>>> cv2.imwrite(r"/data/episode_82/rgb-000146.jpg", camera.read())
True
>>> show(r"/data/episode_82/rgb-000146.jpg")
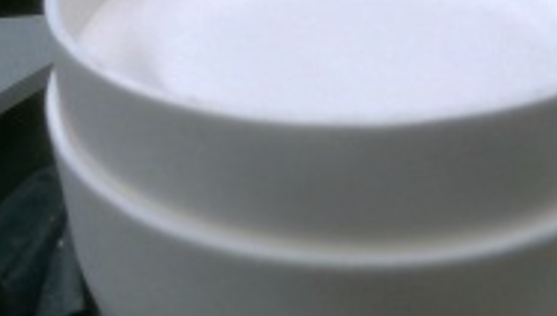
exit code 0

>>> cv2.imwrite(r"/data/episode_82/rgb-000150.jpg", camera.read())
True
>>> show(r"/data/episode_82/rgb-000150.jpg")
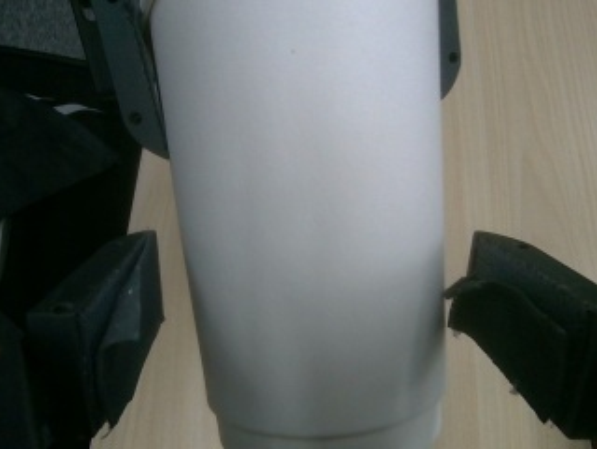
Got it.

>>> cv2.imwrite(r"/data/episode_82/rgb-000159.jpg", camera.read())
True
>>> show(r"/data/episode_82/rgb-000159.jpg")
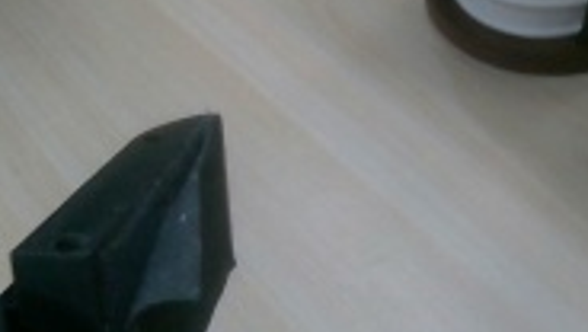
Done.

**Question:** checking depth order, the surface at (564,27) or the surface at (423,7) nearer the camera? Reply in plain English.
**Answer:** Between the surface at (564,27) and the surface at (423,7), the one more in the foreground is the surface at (564,27).

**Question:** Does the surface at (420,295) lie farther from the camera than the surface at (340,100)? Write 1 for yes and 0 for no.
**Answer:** 0

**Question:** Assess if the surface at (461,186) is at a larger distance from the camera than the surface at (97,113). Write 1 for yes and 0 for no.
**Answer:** 0

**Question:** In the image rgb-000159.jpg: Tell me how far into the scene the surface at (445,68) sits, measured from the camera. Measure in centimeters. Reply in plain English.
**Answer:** The surface at (445,68) sits 28.4 cm from the camera.

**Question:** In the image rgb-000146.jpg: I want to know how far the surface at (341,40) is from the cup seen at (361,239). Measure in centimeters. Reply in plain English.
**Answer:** The actual distance between the surface at (341,40) and the cup seen at (361,239) is close to 2.8 cm.

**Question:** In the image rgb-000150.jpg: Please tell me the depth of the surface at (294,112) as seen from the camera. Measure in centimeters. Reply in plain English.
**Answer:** The distance from the camera to the surface at (294,112) is 7.3 cm.

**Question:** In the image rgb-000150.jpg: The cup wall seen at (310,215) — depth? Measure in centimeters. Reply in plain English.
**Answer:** By my estimate, the cup wall seen at (310,215) is 7.4 cm from the camera.

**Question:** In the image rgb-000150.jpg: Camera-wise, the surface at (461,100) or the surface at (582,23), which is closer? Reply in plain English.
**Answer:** Comparing how far the surface at (461,100) and the surface at (582,23) are from the camera, the nearer is the surface at (461,100).

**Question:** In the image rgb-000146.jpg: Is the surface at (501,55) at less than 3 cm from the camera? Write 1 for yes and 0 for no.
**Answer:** 0

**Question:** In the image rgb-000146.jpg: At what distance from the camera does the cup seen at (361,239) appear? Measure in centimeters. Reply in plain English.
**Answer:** The cup seen at (361,239) lies at roughly 4.8 cm from the camera.

